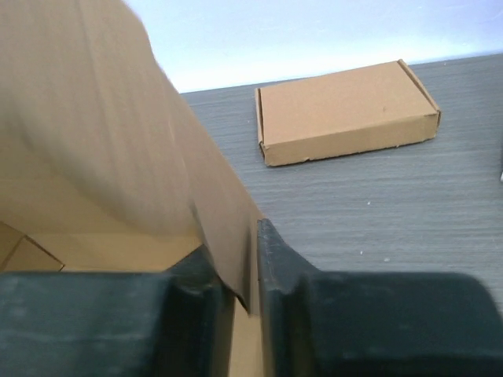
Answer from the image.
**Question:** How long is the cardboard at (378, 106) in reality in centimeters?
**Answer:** 20.1

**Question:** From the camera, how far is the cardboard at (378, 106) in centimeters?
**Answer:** 35.5

